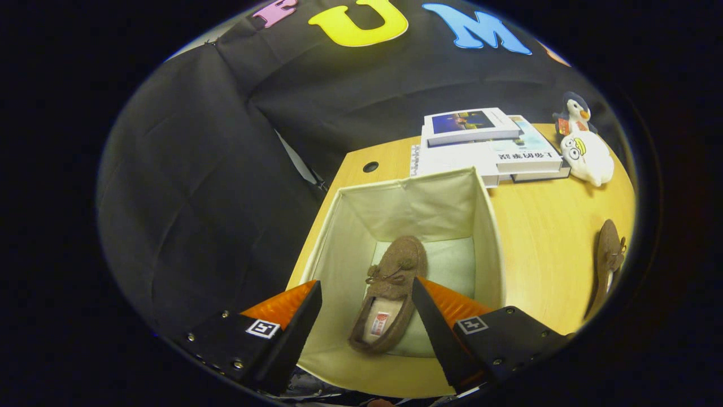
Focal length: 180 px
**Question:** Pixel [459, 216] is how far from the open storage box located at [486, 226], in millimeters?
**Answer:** 79 millimeters

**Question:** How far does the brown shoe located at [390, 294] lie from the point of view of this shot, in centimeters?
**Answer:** 22.2 centimeters

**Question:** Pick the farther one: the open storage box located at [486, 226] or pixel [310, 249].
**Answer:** pixel [310, 249]

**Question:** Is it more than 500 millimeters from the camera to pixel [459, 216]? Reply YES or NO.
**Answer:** NO

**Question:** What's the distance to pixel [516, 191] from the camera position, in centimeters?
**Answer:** 29.1 centimeters

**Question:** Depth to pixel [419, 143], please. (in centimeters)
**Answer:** 59.1 centimeters

